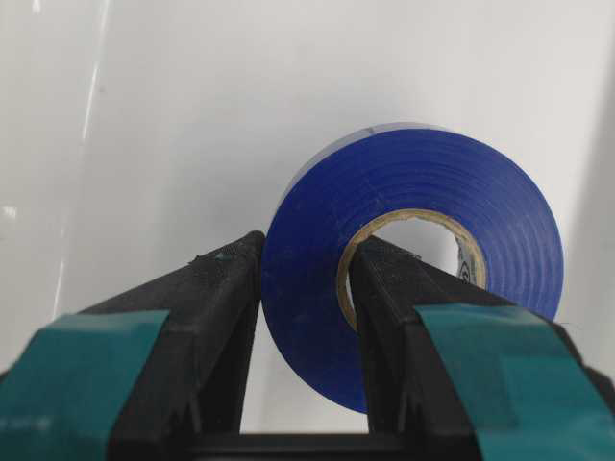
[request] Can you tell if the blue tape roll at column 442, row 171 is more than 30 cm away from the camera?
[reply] No
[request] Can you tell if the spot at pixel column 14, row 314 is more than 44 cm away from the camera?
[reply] No
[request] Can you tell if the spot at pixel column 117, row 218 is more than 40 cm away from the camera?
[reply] No
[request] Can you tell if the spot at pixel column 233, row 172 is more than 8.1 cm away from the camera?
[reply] Yes
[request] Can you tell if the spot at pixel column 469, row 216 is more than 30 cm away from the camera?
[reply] No
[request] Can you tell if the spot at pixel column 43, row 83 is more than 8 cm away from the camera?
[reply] Yes
